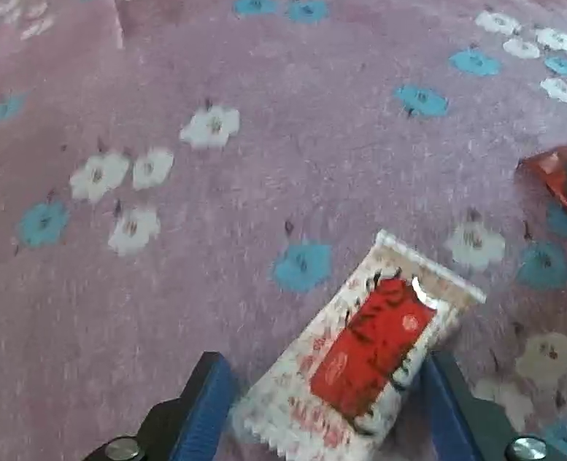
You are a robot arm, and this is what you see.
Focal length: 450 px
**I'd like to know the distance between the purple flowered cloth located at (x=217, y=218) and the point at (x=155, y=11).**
6.1 inches

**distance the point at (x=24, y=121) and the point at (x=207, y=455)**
7.2 inches

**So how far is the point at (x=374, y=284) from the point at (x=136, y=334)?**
3.0 inches

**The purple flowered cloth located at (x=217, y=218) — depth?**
6.1 inches

